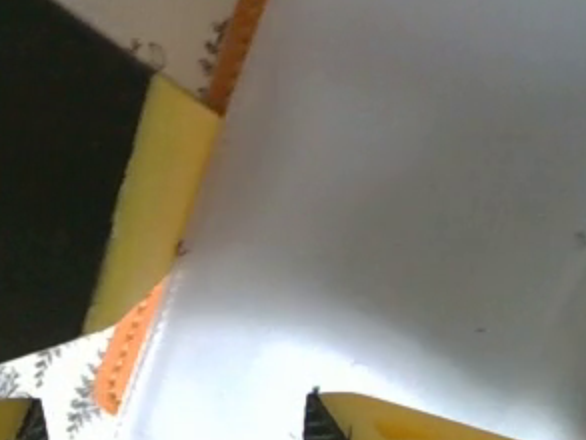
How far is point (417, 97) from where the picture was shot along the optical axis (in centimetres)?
10.7

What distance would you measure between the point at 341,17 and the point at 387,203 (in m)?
0.026

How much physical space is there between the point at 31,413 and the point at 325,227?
0.160 feet

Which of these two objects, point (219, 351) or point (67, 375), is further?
point (67, 375)

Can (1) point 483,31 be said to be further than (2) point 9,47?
Yes

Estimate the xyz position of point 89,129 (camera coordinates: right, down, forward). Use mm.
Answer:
(-23, -10, 88)

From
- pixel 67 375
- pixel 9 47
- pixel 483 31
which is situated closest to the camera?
pixel 9 47

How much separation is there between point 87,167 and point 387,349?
51 mm

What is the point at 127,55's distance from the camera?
87 millimetres

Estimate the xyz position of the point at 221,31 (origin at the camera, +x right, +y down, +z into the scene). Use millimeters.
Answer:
(-12, -33, 133)

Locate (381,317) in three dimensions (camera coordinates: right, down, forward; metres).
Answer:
(0.012, 0.013, 0.114)

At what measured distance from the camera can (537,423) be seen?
109 millimetres

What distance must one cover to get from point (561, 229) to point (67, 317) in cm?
6.3

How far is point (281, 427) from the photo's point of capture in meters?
0.124

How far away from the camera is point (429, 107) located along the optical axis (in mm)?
107

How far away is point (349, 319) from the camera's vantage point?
0.116 meters

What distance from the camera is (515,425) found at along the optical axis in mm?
110

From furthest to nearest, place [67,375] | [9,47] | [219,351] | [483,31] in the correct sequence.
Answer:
1. [67,375]
2. [219,351]
3. [483,31]
4. [9,47]

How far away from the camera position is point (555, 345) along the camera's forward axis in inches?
4.18

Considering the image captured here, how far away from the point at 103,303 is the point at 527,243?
0.055 metres

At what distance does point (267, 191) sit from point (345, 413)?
40 mm

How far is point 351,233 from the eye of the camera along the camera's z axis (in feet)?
0.372

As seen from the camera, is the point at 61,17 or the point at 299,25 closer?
the point at 61,17
